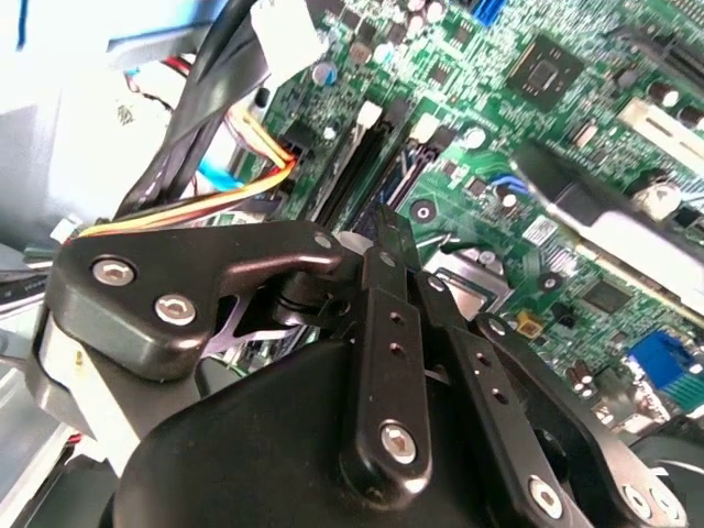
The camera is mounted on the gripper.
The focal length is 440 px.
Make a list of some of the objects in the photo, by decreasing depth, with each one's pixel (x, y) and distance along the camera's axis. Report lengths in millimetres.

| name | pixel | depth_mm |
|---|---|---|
| white plastic connector | [70, 223] | 228 |
| green computer motherboard | [557, 75] | 165 |
| white plastic connector | [646, 119] | 157 |
| yellow wire | [253, 139] | 143 |
| yellow wire | [248, 120] | 139 |
| black cable bundle | [230, 63] | 107 |
| white plastic connector | [289, 41] | 98 |

